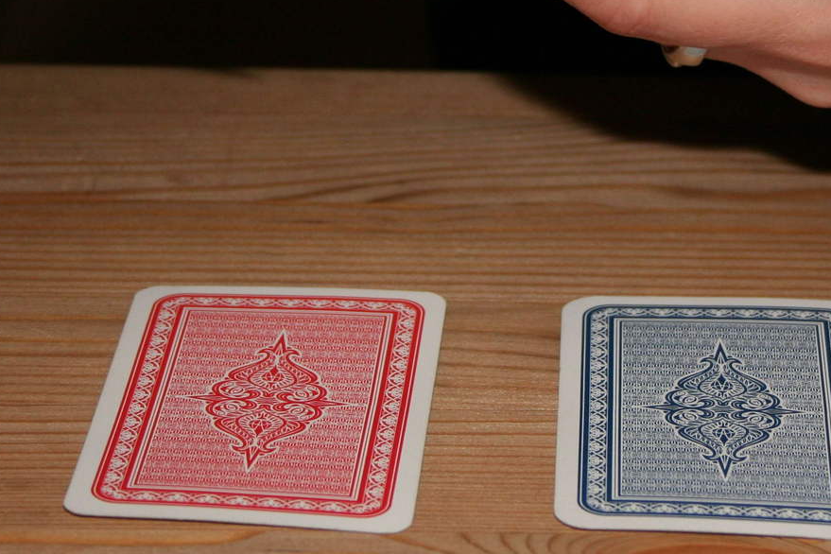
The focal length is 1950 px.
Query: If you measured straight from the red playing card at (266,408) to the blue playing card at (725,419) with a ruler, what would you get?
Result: Looks like 8.8 cm.
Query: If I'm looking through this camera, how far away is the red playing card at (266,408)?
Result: Looks like 37.5 cm.
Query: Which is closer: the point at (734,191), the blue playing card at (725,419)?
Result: It looks like the blue playing card at (725,419) is nearer.
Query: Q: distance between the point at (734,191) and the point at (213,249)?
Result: I'd say 11.5 cm.
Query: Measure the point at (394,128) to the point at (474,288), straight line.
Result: About 6.6 cm apart.
